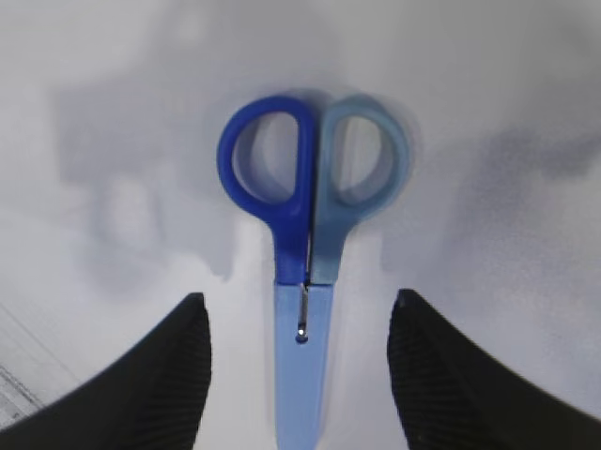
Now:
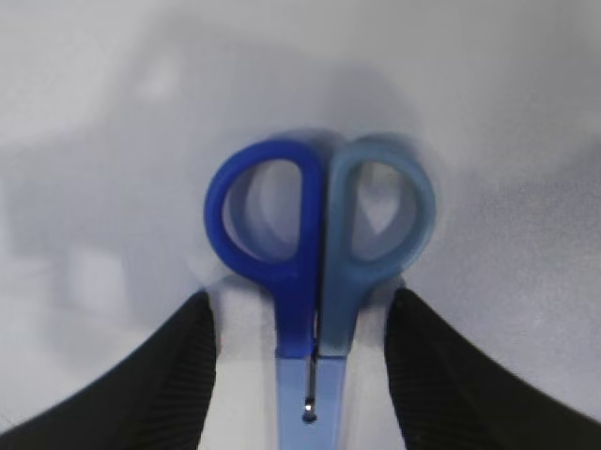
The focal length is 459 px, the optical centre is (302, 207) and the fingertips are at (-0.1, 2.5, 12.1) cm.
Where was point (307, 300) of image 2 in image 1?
[301, 234]
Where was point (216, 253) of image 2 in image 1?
[227, 192]
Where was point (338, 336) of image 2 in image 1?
[327, 266]
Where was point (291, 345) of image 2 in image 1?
[287, 273]
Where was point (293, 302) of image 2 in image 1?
[290, 236]
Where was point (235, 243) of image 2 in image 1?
[242, 186]
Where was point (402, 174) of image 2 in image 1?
[382, 130]
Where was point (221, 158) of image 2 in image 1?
[231, 112]
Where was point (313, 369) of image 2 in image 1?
[305, 297]
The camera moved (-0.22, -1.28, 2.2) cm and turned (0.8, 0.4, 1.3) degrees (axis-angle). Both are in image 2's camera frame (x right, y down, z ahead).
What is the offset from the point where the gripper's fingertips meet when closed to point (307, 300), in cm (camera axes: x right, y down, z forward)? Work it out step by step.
Same point in image 1: (301, 234)
Lens distortion: small
Without the rotation = (301, 234) rotated by (-0.8, -0.4, -1.3) degrees = (298, 240)
Shift in y = 240 - 300 = -60 px
Pixels from centre = 240 - 207 = 33 px
Depth = (focal length * move down - pixels from centre * move ahead) / shift = (459 * (-1.28) - 33 * 2.2) / (-60) = (-587.52 - 72.6) / (-60) = -660.12 / (-60) = 11.0 cm
Right of the camera = (x - centre x) * depth / focal length = (307 - 302) * 11.0 / 459 = 0.1 cm
Down from the camera = (y - centre y) * depth / focal length = (300 - 207) * 11.0 / 459 = 2.2 cm
From the fingertips = (right, down, depth) - fingertips = (0.1, 2.2, 11.0) - (-0.1, 2.5, 12.1) = (0.2, -0.3, -1.1) cm
Between the fingers? yes
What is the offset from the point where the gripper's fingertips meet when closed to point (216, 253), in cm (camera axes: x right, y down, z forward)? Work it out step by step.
Same point in image 1: (227, 192)
Lens distortion: small
Without the rotation = (227, 192) rotated by (-0.8, -0.4, -1.3) degrees = (223, 200)
Shift in y = 200 - 253 = -53 px
Pixels from centre = 200 - 207 = -7 px
Depth = (focal length * move down - pixels from centre * move ahead) / shift = (459 * (-1.28) - (-7) * 2.2) / (-53) = (-587.52 - (-15.4)) / (-53) = -572.12 / (-53) = 10.8 cm
Right of the camera = (x - centre x) * depth / focal length = (216 - 302) * 10.8 / 459 = -2.0 cm
Down from the camera = (y - centre y) * depth / focal length = (253 - 207) * 10.8 / 459 = 1.1 cm
From the fingertips = (right, down, depth) - fingertips = (-2.0, 1.1, 10.8) - (-0.1, 2.5, 12.1) = (-1.9, -1.4, -1.3) cm
Between the fingers? no
